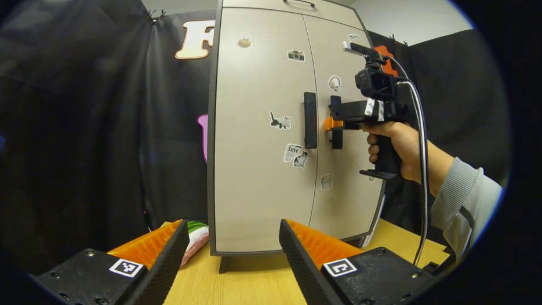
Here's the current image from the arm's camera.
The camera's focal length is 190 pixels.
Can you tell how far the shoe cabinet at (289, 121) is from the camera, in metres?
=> approx. 0.423 m
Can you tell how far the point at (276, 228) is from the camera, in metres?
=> approx. 0.447 m
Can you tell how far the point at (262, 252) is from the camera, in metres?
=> approx. 0.454 m
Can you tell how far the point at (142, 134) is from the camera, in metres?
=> approx. 0.713 m
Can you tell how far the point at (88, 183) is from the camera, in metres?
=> approx. 0.388 m
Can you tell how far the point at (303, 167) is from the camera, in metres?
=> approx. 0.441 m
